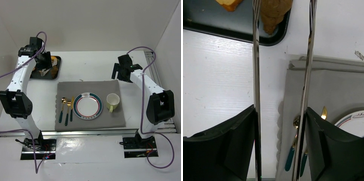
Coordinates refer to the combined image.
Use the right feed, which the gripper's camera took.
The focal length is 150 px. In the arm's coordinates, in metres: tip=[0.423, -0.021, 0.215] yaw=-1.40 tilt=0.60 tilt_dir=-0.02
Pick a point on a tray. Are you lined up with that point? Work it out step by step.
Tray: at (211, 22)
Where the gripper would land if it went straight down: (272, 73)
Gap right in the image ~ -0.121 m
Gap up in the image ~ 0.104 m
Image right, in the arm's axes = (cos(yaw), sin(yaw)) = (cos(-1.40), sin(-1.40)) = (0.170, -0.985)
Image up, in the arm's axes = (-sin(yaw), cos(yaw)) = (0.985, 0.170)
Move = gap right * image right + gap up * image up = -0.121 * (0.170, -0.985) + 0.104 * (0.985, 0.170) = (0.082, 0.137) m
Target = tip + move = (0.423, -0.021) + (0.082, 0.137) = (0.505, 0.116) m
Distance to move = sqrt(0.082**2 + 0.137**2) = 0.160 m
Lined up (within 0.02 m)? 0.160 >= 0.02, so no
